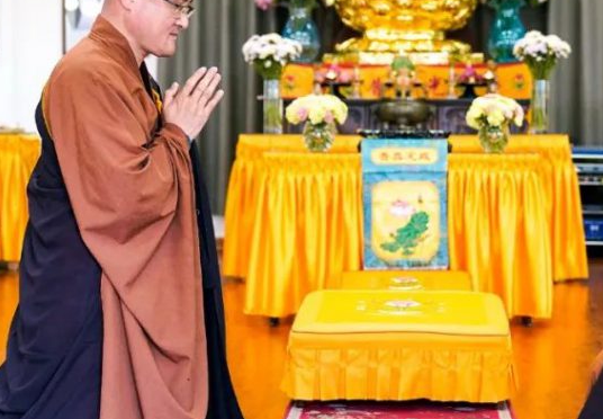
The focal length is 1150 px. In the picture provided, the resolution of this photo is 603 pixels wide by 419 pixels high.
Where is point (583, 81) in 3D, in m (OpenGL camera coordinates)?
(1.80, 0.81, -7.20)

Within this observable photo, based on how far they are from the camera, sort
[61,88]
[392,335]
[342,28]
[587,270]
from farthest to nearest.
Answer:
1. [342,28]
2. [587,270]
3. [392,335]
4. [61,88]

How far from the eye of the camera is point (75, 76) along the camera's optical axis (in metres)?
2.46

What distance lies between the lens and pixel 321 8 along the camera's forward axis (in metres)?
7.30

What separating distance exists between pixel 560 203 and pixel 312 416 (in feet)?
8.35

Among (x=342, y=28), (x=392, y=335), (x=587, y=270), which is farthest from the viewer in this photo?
(x=342, y=28)

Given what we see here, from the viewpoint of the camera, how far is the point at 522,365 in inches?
167

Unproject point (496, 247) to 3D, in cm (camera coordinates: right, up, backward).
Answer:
(85, -17, -498)

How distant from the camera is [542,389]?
391cm

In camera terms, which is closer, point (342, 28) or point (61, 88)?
point (61, 88)

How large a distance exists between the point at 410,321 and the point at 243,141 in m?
2.31

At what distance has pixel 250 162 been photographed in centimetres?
581

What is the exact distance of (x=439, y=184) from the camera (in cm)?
494

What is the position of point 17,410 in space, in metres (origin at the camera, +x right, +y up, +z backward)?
(-0.62, -0.44, -2.60)

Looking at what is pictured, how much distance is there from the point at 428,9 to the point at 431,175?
2.09 meters

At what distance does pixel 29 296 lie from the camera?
2581 millimetres

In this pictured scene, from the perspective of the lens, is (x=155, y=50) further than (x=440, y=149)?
No

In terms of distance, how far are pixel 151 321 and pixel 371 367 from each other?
4.31 ft

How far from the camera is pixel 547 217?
5.24 m

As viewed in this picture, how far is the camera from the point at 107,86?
246 cm

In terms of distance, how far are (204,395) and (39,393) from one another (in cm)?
35

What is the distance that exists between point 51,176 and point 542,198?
2.90 metres

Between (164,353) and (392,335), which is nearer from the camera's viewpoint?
(164,353)
